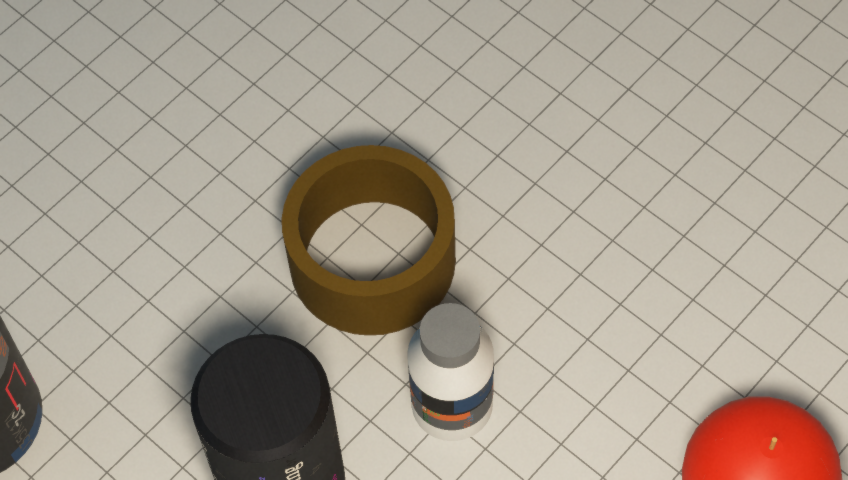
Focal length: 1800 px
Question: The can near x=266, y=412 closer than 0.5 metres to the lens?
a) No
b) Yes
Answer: a) No

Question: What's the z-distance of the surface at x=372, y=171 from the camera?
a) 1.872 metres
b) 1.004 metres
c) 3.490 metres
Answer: b) 1.004 metres

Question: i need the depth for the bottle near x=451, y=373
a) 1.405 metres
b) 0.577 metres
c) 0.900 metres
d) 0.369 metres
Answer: c) 0.900 metres

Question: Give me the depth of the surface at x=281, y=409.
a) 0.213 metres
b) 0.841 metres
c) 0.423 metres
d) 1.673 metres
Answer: b) 0.841 metres

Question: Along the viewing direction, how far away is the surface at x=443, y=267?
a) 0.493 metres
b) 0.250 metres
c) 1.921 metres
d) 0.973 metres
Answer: d) 0.973 metres

